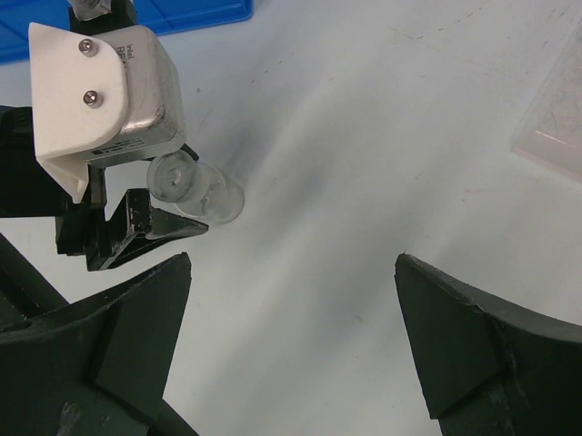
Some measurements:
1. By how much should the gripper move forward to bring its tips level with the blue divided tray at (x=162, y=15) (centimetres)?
~29.3 cm.
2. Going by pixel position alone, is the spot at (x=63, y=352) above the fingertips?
No.
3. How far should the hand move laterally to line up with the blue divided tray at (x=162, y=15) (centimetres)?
Left by 12.9 cm.
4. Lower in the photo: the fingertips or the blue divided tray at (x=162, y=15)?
The fingertips.
